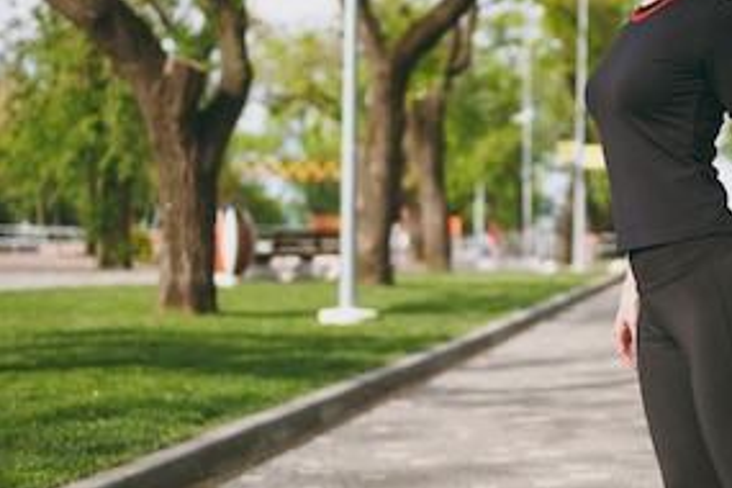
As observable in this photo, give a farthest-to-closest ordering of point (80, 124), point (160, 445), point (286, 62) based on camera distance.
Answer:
1. point (286, 62)
2. point (80, 124)
3. point (160, 445)

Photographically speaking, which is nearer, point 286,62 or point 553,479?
point 553,479

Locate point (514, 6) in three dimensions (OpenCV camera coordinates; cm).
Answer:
(402, -642, 4523)

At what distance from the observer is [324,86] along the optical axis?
48126mm

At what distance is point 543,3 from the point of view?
147 feet

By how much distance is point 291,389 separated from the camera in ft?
37.1

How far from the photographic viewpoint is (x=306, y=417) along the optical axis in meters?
10.4

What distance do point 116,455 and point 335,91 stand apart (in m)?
40.3

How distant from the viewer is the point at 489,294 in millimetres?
27817

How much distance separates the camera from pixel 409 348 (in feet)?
50.8

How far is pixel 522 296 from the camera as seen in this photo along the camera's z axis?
2688 cm

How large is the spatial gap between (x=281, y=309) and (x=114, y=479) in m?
14.5

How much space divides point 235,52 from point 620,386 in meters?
7.85

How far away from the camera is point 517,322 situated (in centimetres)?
2067

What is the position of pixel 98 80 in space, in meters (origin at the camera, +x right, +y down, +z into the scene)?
(-5.81, -3.57, 37.39)

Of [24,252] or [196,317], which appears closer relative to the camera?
[196,317]

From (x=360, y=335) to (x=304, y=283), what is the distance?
15.2 meters

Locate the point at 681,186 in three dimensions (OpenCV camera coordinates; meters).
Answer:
(0.68, -0.13, 3.60)

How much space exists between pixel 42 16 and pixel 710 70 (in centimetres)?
3258

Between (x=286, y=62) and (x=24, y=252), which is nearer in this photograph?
(x=286, y=62)

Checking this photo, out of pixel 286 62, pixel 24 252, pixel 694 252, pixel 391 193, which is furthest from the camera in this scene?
pixel 24 252

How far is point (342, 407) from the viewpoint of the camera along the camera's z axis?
11399mm

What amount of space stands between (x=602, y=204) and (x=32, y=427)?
70566 mm
